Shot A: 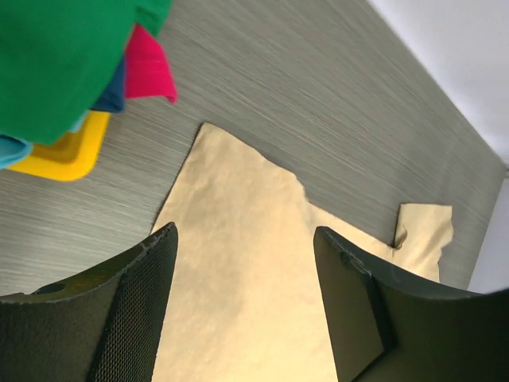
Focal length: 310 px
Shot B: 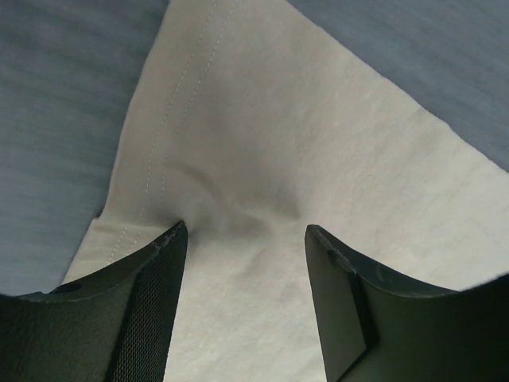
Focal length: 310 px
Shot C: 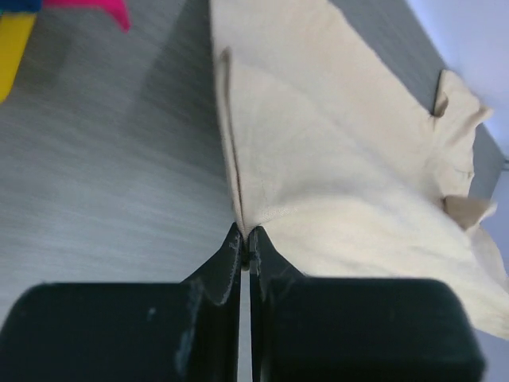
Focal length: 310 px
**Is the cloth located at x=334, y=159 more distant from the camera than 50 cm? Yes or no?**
No.

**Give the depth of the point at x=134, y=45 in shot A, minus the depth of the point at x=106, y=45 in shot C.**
-3.2 cm.

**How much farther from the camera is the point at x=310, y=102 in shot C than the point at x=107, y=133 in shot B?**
21.8 cm.

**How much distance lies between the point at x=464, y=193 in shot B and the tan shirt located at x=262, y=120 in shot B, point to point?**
14.7 cm.

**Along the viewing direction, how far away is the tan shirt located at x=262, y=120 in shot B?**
14.1 cm.

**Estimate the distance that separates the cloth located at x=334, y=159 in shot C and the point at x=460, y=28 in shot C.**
29.1 cm.

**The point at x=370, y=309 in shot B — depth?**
7.2 cm.

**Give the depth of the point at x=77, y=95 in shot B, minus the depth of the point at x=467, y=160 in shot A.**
-53.5 cm.

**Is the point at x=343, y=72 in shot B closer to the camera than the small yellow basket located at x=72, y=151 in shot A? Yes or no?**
Yes.

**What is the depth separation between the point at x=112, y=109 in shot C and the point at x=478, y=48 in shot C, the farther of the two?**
21.7 cm.

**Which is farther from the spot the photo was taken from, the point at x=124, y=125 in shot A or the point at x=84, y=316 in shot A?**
The point at x=124, y=125 in shot A.

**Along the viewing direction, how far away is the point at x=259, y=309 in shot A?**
39.7 cm.

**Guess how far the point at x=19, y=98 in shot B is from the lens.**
11.2 cm.

